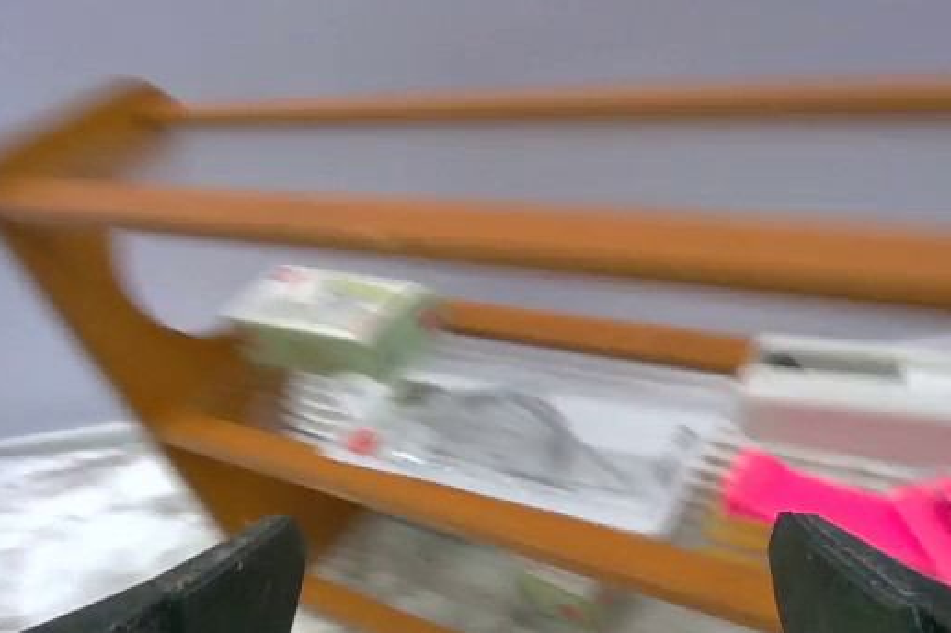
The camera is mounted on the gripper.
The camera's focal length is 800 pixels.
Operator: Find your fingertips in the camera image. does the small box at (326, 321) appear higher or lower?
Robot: Higher.
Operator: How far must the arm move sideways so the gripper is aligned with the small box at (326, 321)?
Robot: Left: 11.8 centimeters.
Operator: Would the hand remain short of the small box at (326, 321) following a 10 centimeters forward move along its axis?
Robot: Yes.
